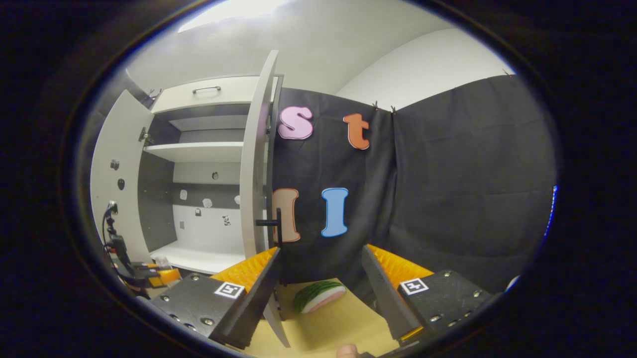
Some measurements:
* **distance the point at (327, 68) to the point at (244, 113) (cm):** 179.0
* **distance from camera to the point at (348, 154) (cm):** 91.5
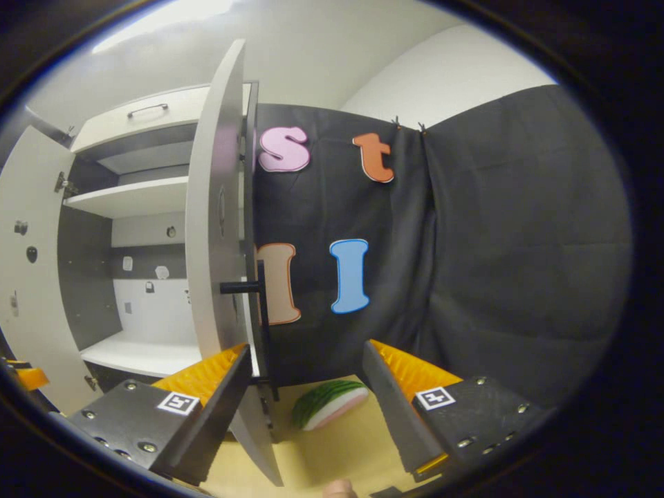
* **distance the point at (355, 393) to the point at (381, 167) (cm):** 100.4
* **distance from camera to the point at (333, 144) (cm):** 84.2
